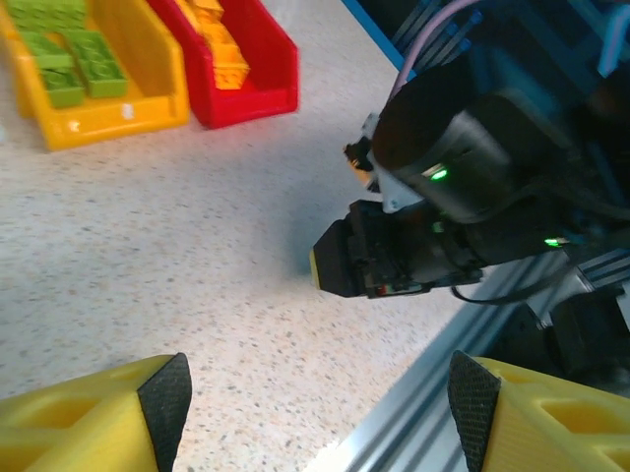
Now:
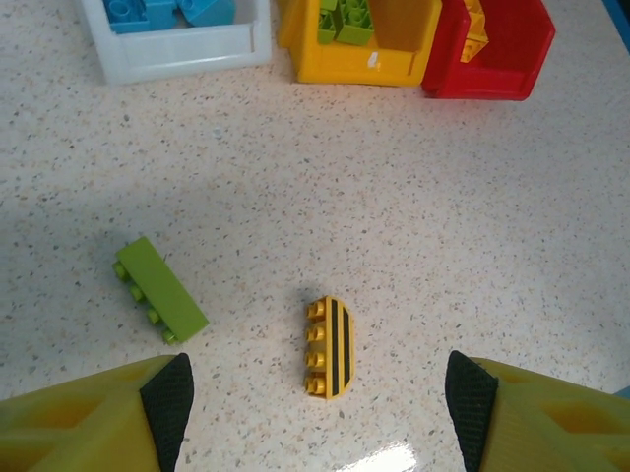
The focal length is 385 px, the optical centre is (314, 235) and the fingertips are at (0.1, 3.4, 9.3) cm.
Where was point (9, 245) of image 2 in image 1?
out of view
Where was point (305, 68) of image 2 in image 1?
[50, 137]
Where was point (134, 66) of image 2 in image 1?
out of view
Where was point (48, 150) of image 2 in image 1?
out of view
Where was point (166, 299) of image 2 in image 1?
out of view
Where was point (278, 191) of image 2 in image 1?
[59, 271]
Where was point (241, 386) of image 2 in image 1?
out of view
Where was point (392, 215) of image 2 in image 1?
[196, 254]
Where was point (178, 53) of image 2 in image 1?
out of view
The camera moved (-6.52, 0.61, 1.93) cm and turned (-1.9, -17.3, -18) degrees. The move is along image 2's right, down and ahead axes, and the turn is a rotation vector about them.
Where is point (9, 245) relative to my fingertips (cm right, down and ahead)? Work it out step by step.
Same point in image 1: out of view, so can't triangulate
Depth by eye ≈ 22.2 cm
Right of the camera ≈ -17.9 cm
Down from the camera ≈ 0.6 cm
From the fingertips = (right, down, depth) − fingertips = (-17.9, 0.6, 22.2) − (0.1, 3.4, 9.3) = (-18.0, -2.8, 12.9) cm
Would the fingertips close on that exact spot? no
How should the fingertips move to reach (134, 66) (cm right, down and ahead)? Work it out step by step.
Same point in image 1: out of view, so can't triangulate
Depth by eye ≈ 24.9 cm
Right of the camera ≈ -11.8 cm
Down from the camera ≈ -11.1 cm
From the fingertips = (right, down, depth) − fingertips = (-11.8, -11.1, 24.9) − (0.1, 3.4, 9.3) = (-11.9, -14.5, 15.6) cm
Would the fingertips close on that exact spot? no
